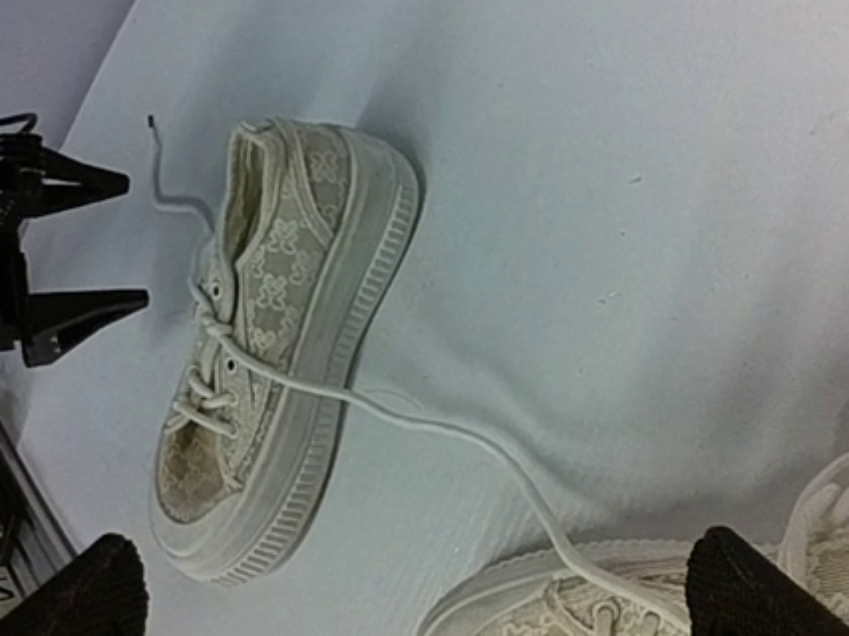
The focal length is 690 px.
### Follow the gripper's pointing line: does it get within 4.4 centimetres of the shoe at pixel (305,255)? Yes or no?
no

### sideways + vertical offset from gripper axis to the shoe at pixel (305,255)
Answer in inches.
2.0 left, 2.4 down

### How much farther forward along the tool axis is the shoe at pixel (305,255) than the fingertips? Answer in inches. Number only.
8.2

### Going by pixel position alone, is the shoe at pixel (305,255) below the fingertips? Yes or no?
no

